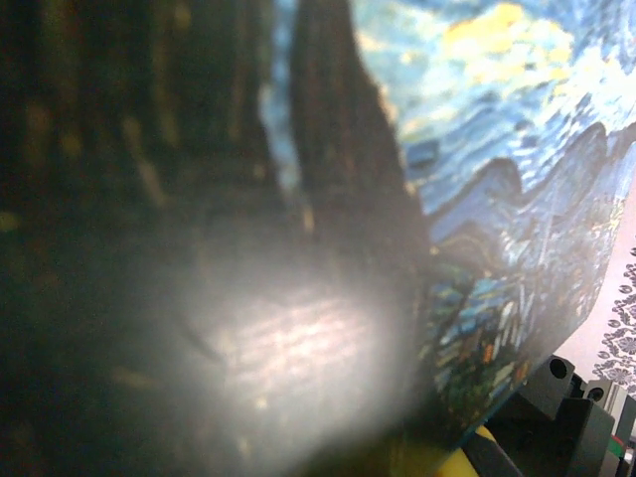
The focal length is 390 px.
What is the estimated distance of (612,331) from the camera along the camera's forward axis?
1.856 feet

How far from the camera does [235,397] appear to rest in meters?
0.040

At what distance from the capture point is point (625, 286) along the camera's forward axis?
0.542 meters

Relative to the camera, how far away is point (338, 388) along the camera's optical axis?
0.046 meters

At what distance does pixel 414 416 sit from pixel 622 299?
25.93 inches

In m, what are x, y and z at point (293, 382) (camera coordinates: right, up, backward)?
(-0.002, -0.015, -0.042)

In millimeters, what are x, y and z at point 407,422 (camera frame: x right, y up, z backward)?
(13, -24, -52)

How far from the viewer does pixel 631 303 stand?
1.785ft

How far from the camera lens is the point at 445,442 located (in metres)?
0.059

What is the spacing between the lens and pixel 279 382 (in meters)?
0.042

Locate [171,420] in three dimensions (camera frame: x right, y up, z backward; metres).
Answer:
(-0.014, -0.017, -0.038)

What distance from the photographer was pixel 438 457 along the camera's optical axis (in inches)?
2.14

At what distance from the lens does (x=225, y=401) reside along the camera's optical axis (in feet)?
0.130
